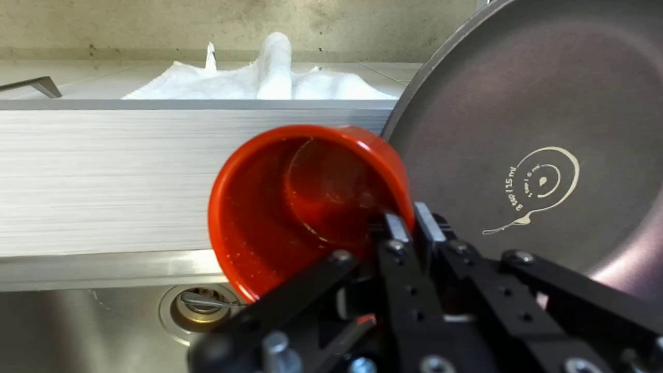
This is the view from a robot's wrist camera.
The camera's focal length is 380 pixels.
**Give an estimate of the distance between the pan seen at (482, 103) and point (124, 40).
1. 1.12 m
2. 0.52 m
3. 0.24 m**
1

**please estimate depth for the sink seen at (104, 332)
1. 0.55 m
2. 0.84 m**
1

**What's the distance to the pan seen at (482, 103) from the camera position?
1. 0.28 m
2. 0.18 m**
1

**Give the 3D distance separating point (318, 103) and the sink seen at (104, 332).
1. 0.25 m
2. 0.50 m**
2

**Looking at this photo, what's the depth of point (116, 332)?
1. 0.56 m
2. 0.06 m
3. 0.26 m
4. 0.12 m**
1

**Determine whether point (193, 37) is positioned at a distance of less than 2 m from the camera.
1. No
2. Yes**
2

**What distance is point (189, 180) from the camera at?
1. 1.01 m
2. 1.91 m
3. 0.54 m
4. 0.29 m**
4

